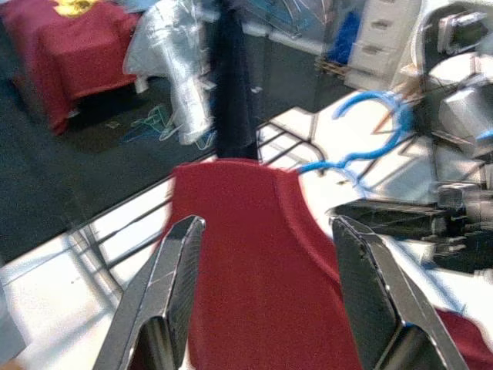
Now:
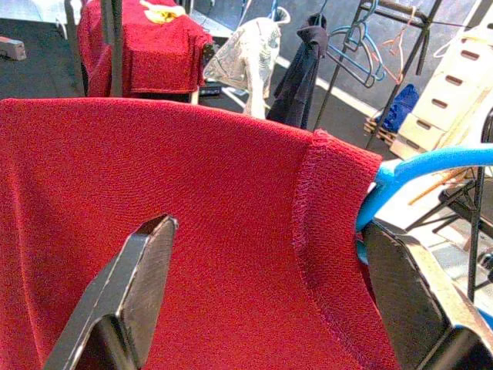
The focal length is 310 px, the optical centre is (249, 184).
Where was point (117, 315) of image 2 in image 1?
on the gripper
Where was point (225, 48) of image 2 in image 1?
[138, 41]
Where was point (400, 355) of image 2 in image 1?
on the gripper
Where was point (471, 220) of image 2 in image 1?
[425, 137]
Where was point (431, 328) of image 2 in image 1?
on the gripper
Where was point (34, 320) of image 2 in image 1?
out of view
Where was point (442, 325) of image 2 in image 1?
on the gripper
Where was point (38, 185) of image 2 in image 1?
out of view
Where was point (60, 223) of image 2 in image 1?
out of view
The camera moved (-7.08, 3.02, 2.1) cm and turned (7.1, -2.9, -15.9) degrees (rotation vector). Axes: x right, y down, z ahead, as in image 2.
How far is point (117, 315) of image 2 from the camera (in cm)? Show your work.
Same point in image 1: it moves with the camera, so can't triangulate
Estimated depth ≈ 6.5 cm
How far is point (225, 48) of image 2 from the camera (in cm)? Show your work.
Same point in image 1: (138, 41)
Lens distortion: small
With the camera's turn undone = (138, 41) rotated by (-7.1, 2.9, 15.9) degrees = (196, 66)
Disparity in x = 196 - 225 = -29 px
Pixels from centre = 196 - 249 = -53 px
Depth = (focal length * move right - pixels from centre * move ahead) / disparity = (310 * (-7.08) - (-53) * 2.1) / (-29) = (-2194.8 - (-111.3)) / (-29) = -2083.5 / (-29) = 71.8 cm
